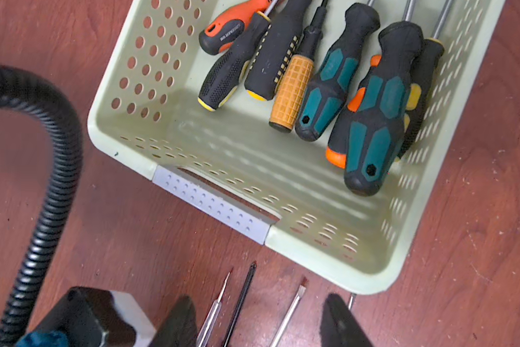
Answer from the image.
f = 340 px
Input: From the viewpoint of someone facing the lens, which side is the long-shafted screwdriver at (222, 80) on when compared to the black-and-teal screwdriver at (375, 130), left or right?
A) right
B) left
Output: A
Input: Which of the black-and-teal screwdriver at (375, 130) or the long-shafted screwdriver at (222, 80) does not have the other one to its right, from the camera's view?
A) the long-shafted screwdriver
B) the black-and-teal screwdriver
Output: B
